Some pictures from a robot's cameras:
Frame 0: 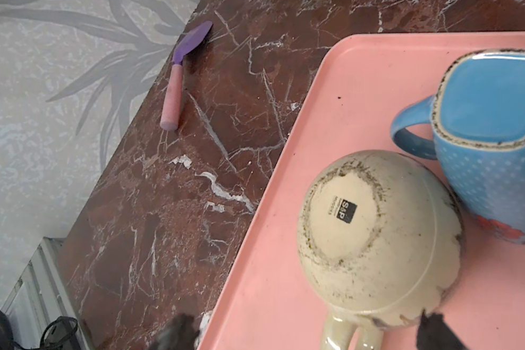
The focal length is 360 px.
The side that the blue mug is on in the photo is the right.
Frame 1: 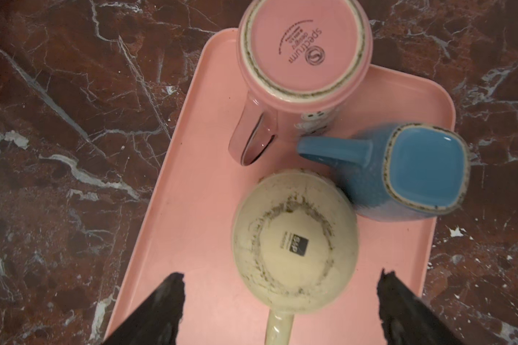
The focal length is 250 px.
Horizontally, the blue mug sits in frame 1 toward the right.
